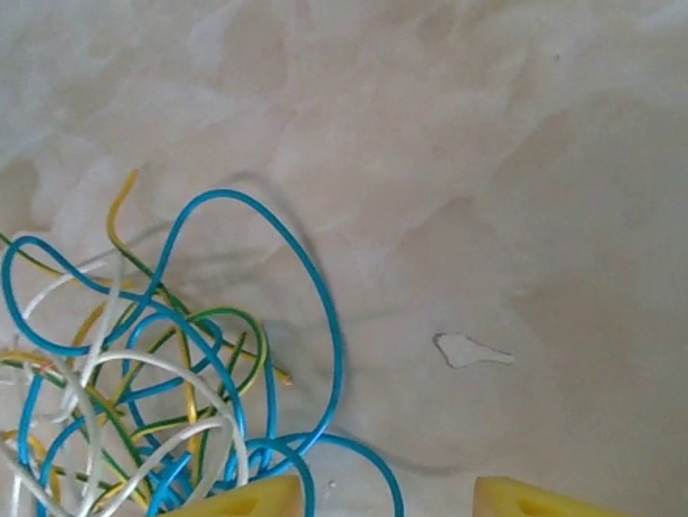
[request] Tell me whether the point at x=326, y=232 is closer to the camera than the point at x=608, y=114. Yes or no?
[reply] no
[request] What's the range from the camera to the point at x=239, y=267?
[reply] about 0.151 m
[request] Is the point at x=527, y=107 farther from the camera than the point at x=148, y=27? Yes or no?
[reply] no
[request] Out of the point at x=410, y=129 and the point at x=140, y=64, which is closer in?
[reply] the point at x=410, y=129
